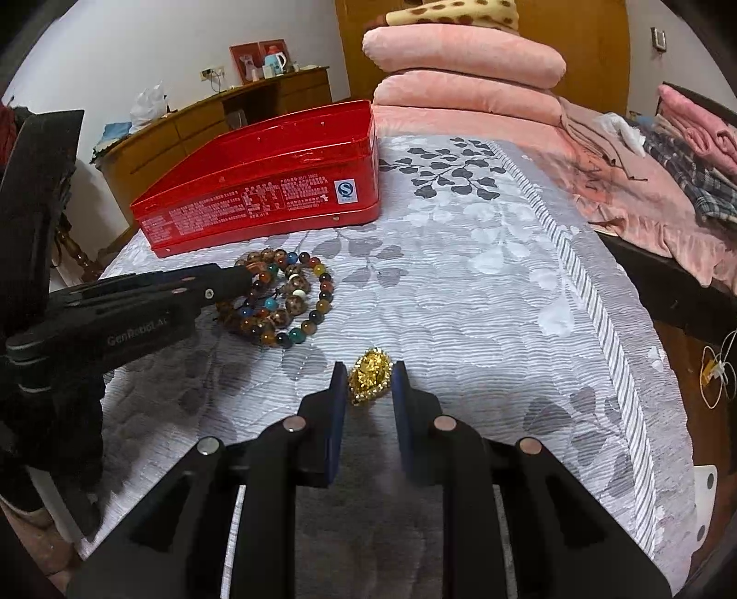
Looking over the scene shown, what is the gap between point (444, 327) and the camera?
14.4cm

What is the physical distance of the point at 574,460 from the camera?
8.4 centimetres

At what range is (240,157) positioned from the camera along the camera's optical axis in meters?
0.368

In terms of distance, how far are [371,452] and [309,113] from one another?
405 millimetres

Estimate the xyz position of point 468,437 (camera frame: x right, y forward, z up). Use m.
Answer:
(0.026, 0.067, -0.036)

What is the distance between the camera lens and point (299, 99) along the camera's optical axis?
1896mm

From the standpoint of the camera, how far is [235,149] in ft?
1.167

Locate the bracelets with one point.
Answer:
(286, 300)

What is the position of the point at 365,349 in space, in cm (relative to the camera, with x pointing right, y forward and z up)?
(-0.2, 14.2, -2.4)

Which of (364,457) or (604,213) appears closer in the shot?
(364,457)

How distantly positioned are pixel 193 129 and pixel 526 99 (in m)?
1.672

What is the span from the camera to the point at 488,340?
5.33 inches

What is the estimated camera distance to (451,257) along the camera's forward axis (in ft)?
0.585

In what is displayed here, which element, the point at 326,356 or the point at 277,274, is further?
the point at 277,274

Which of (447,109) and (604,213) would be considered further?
(447,109)

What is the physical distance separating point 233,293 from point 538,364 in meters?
0.167

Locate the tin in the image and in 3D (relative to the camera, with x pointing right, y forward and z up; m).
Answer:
(263, 194), at (-0.082, 0.196, 0.083)

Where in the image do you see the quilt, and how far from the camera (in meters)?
(507,300), 0.150 meters

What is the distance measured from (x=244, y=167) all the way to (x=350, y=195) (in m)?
0.084

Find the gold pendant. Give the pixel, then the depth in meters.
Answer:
(370, 374), 0.122 meters

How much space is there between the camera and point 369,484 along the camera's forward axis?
0.097 meters
